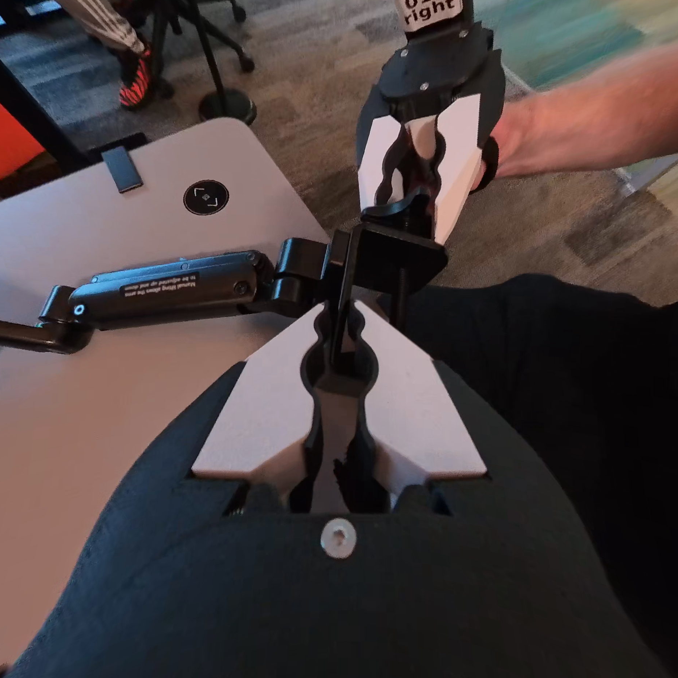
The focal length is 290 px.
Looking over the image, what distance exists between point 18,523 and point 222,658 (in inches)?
8.38

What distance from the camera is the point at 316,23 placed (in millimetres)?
1468

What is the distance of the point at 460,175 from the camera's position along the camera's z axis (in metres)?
0.176

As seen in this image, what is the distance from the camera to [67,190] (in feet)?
0.752

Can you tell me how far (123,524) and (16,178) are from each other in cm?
171.9

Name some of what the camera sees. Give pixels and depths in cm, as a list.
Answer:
- clamp (385, 262): 17.3 cm

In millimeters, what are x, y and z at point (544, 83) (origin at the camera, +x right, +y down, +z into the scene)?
(989, -1233, 1380)

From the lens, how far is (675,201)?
3.911 feet

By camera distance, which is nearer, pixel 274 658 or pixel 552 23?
pixel 274 658

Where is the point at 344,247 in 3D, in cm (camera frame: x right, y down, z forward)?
(0.3, -4.7, 14.8)

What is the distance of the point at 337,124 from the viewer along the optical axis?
4.165 feet

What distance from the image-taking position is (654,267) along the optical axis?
1099 mm

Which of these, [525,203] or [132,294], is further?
[525,203]

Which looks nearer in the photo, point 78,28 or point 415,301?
point 415,301

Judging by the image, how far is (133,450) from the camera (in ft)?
0.579

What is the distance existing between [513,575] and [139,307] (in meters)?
0.194

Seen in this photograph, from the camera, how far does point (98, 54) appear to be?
1358 mm

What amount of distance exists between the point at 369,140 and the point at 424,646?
0.253 m
